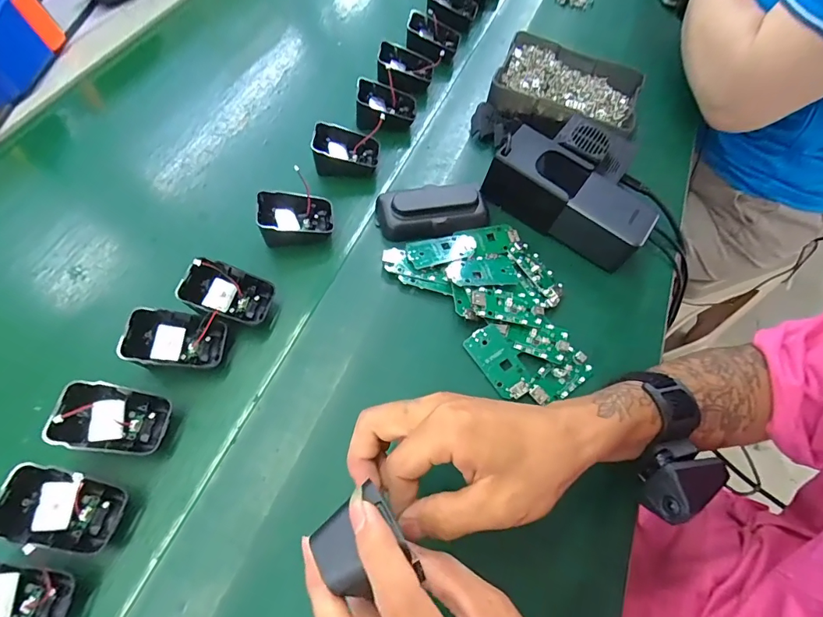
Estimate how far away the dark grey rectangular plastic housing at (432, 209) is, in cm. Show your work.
Edges: (376, 219), (484, 202)
Real size ≈ 10.6 cm
Size in pixels = √((484 − 376)² + (219 − 202)²) = 109 px
Focal length ≈ 430 px
Distance from the camera = focal length × real size / size in pixels = 430 × 10.6 / 109 = 41.8 cm
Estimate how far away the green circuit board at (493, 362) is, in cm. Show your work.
Edges: (475, 330), (525, 395)
Real size ≈ 6.8 cm
Size in pixels = √((525 − 475)² + (395 − 330)²) = 82 px
Distance from the camera = focal length × real size / size in pixels = 430 × 6.8 / 82 = 35.7 cm
